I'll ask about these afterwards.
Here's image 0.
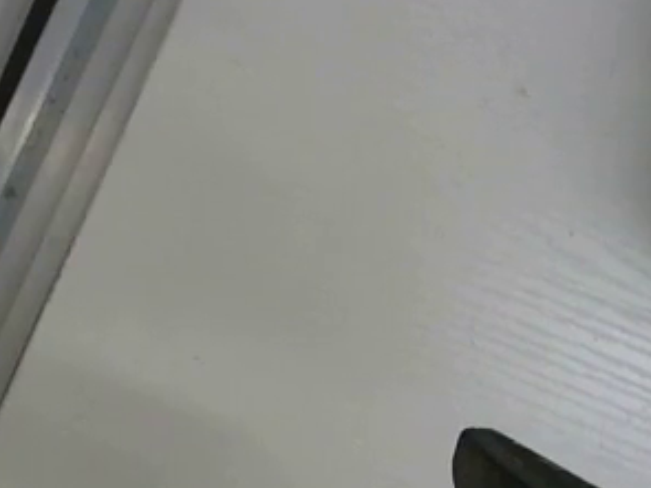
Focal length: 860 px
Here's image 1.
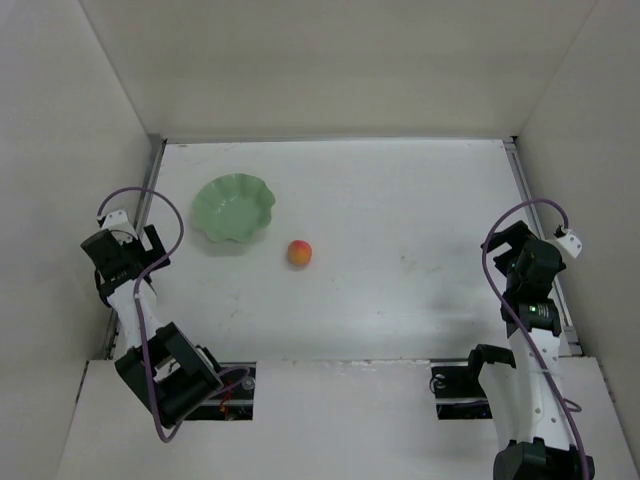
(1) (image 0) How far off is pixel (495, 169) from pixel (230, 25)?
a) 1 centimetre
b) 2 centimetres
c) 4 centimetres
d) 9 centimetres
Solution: d
